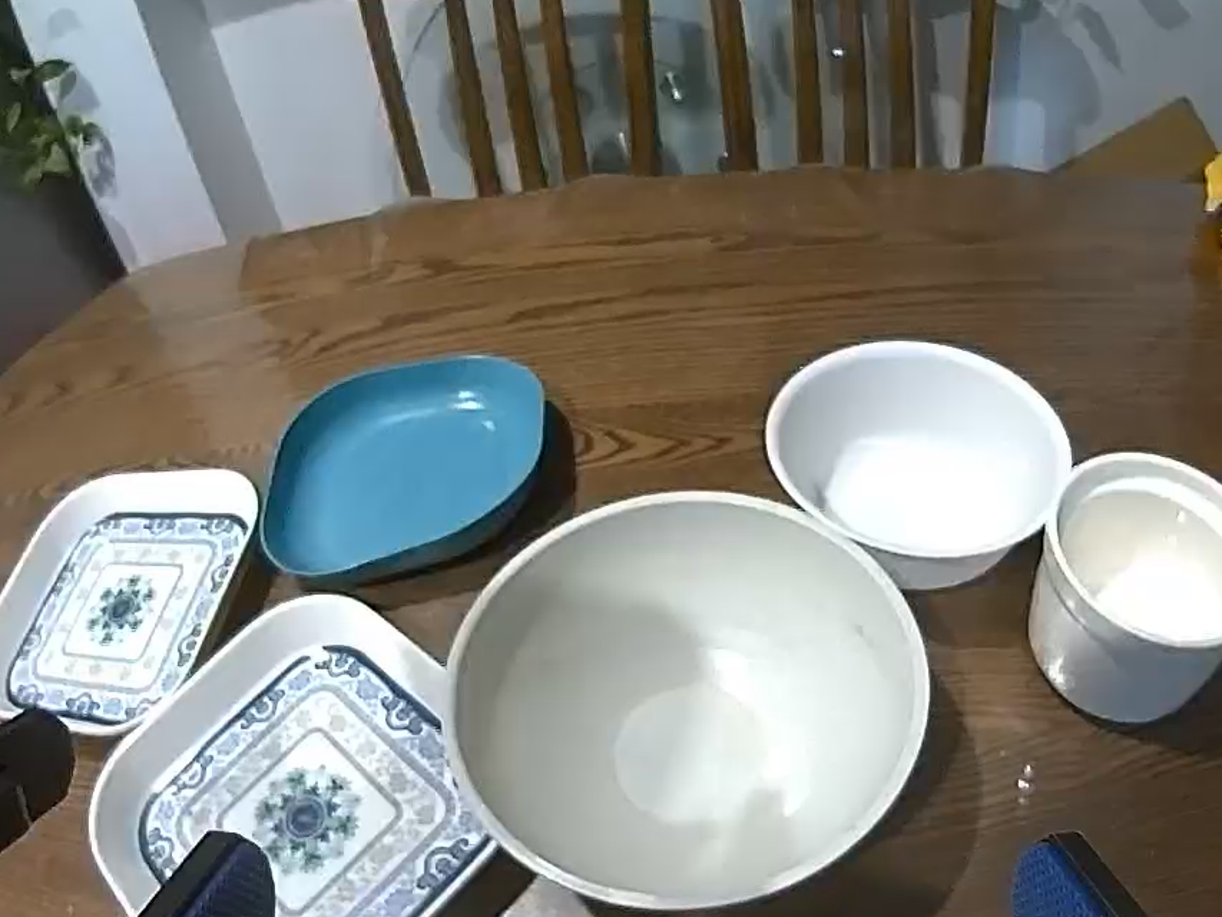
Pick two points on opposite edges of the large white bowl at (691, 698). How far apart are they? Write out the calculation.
True span ≈ 13.6 cm
Edges: (444, 702), (931, 702)
Span in pixels = 931 - 444 = 487 px
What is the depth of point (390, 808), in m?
0.286
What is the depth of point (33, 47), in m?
0.906
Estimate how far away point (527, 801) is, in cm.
24.9
